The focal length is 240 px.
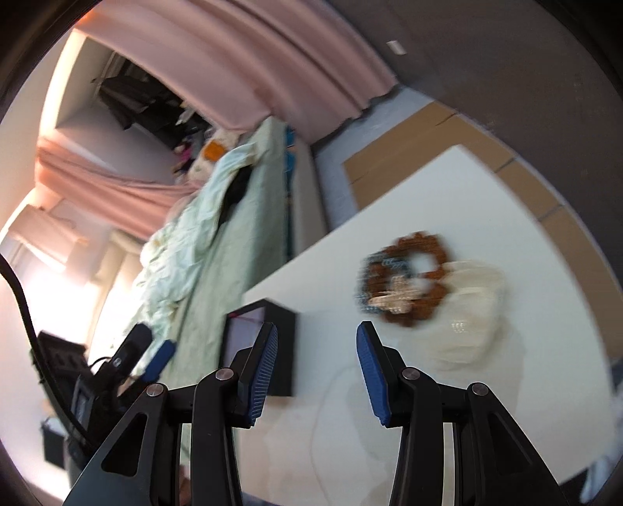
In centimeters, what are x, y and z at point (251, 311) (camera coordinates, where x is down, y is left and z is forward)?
(5.8, 8.5, 30.8)

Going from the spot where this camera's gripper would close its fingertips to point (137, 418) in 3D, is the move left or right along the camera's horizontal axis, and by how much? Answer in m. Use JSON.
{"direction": "left", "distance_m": 0.057}

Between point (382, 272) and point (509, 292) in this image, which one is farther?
point (382, 272)

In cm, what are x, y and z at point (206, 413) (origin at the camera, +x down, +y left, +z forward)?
(4.3, 3.2, 5.5)

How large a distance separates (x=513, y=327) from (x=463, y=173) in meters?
0.173

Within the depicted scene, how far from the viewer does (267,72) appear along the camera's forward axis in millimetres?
1050

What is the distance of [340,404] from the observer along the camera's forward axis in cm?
21.3

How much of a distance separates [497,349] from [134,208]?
2498 millimetres

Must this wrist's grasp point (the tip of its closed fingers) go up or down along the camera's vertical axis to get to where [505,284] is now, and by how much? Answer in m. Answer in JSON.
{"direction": "up", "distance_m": 0.023}

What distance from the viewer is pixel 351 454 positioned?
174 mm

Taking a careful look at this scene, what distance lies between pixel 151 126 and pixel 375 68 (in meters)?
1.853

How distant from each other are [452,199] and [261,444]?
1.240 ft

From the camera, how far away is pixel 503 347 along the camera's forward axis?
0.429ft

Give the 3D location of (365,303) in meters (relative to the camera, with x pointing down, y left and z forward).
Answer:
(0.033, -0.048, 0.222)

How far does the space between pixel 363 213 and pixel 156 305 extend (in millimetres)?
965

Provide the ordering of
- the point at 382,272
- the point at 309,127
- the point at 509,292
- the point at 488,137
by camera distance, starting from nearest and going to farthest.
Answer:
the point at 509,292
the point at 382,272
the point at 488,137
the point at 309,127

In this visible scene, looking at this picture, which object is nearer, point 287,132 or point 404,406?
point 404,406

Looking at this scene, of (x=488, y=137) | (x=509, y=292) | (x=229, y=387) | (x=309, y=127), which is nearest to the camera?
(x=229, y=387)

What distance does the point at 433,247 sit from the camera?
199mm

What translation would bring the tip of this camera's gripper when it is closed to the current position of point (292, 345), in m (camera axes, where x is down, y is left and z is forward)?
(0.058, 0.029, 0.154)

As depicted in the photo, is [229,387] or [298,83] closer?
[229,387]

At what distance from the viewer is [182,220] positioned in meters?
1.213

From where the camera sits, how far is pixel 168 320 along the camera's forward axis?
831 millimetres

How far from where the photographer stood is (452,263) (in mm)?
181

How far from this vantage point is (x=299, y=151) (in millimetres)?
1257

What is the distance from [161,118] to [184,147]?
0.565m

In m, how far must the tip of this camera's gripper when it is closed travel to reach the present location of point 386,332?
0.112
